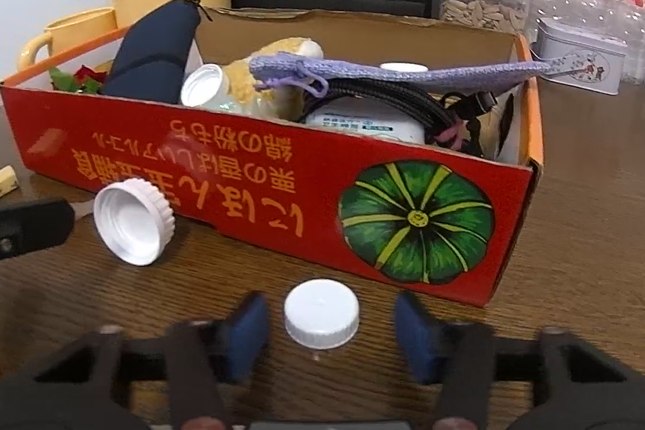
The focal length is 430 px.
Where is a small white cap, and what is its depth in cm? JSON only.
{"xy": [322, 320], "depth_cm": 15.8}
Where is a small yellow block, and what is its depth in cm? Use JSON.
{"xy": [0, 183], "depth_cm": 23.8}
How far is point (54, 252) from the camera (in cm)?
19.9
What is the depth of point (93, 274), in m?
0.19
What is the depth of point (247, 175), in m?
0.17
